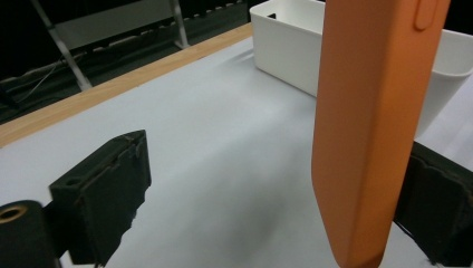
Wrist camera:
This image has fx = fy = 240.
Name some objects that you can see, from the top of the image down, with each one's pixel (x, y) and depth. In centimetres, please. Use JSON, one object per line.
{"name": "white plastic bin", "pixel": [287, 34], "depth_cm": 31.9}
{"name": "orange box", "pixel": [377, 57], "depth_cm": 6.0}

